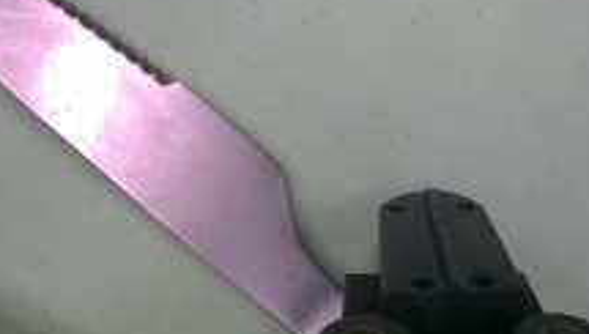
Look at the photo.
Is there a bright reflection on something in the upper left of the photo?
Yes, there is a bright reflection in the upper left.
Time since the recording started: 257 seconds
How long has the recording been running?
The recording has been running for 257 seconds.
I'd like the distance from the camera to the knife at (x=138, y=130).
around 11.5 centimetres
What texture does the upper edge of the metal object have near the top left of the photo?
Serrated, with small teeth
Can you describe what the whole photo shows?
A shiny metal knife with a pinkish tint and a partly serrated edge lies on a plain pale grey surface. A dark gripper part enters from the bottom right and covers the area where the blade narrows.
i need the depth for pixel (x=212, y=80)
around 11.5 centimetres
